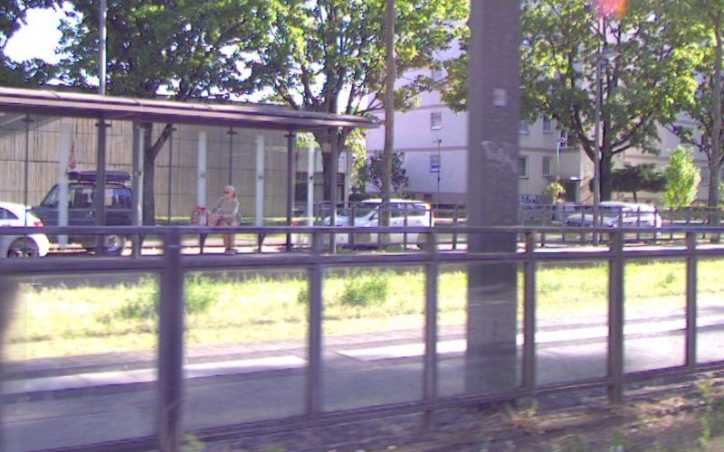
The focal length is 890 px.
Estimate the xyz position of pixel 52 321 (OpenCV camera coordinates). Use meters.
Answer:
(-2.94, 0.88, 8.20)

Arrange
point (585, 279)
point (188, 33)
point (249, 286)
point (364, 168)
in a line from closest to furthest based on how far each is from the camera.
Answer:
1. point (249, 286)
2. point (585, 279)
3. point (188, 33)
4. point (364, 168)

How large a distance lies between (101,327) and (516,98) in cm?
494

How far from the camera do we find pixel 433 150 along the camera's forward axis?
6098cm

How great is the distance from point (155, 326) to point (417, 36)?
114ft

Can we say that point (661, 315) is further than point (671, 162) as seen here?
No

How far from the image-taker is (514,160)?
17.0 ft

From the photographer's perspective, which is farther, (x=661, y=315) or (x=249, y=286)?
(x=249, y=286)

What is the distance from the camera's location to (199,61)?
2912 cm

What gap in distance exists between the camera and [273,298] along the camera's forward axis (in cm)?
1027

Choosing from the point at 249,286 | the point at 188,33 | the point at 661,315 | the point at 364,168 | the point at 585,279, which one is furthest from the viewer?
the point at 364,168

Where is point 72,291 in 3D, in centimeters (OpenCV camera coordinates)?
(-363, 80, 1084)

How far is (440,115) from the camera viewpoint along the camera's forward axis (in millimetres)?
60239

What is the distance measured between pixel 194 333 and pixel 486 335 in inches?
163

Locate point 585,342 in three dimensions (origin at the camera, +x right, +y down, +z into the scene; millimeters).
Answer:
(1579, 804, 6807)

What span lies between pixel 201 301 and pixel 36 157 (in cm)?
3021

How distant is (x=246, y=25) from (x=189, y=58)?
2190 millimetres

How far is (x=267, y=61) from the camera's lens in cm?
3013

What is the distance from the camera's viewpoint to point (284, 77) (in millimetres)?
37496

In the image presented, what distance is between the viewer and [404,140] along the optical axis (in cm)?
6279

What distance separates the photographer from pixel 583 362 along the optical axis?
599 cm

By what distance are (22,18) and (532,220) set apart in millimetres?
23228

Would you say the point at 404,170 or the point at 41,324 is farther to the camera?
the point at 404,170
